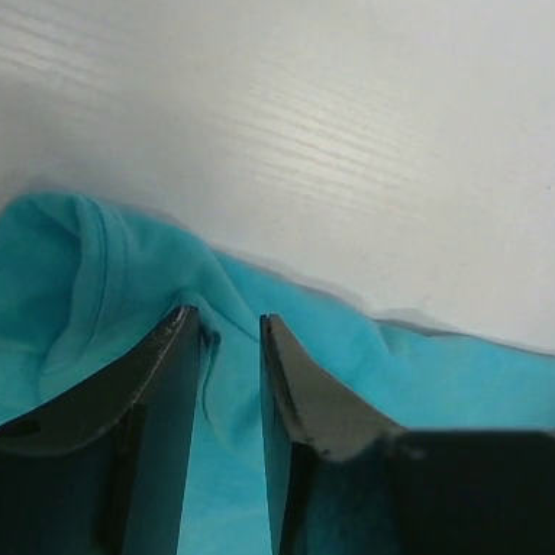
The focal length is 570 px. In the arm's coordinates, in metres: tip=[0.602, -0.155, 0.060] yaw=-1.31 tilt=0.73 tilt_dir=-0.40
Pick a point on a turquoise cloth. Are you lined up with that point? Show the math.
Turquoise cloth: pixel (70, 277)
Spot straight below the gripper: (187, 288)
Offset right in the picture ≈ -0.033 m
Offset up in the picture ≈ 0.008 m
Picture right, in the arm's axes = (cos(yaw), sin(yaw)) = (cos(-1.31), sin(-1.31)) = (0.258, -0.966)
Picture up, in the arm's axes = (-sin(yaw), cos(yaw)) = (0.966, 0.258)
Move = offset right × picture right + offset up × picture up = -0.033 × (0.258, -0.966) + 0.008 × (0.966, 0.258) = (-0.001, 0.034) m
New position = tip + move = (0.602, -0.155) + (-0.001, 0.034) = (0.601, -0.121) m
Length of the move = √((-0.001)² + 0.034²) = 0.034 m
Lined up (within 0.02 m)? 0.034 ≥ 0.02, so no
